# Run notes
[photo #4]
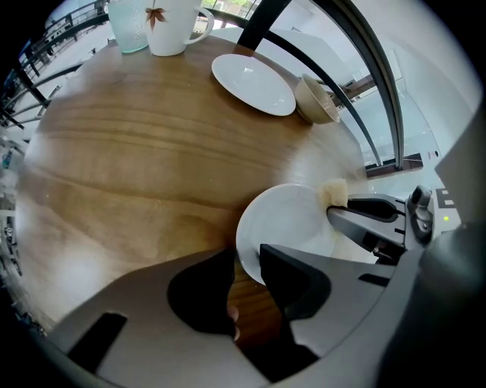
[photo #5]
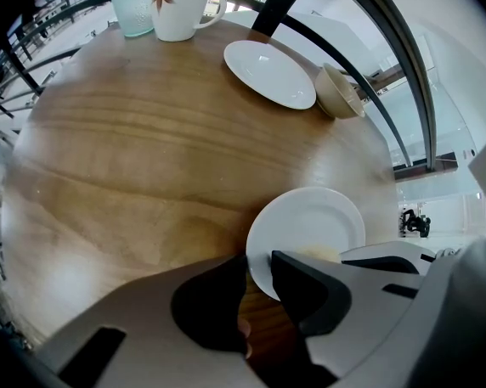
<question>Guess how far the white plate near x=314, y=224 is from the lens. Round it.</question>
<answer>about 13cm</answer>
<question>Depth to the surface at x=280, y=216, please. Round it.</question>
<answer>about 11cm</answer>
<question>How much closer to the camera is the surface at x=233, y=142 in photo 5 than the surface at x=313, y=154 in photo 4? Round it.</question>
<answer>7cm</answer>
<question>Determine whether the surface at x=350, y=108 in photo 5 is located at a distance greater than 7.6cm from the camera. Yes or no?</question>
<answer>yes</answer>
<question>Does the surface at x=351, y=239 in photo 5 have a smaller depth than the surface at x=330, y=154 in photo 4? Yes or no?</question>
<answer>yes</answer>
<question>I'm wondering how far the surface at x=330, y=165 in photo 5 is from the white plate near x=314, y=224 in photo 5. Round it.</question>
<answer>about 10cm</answer>
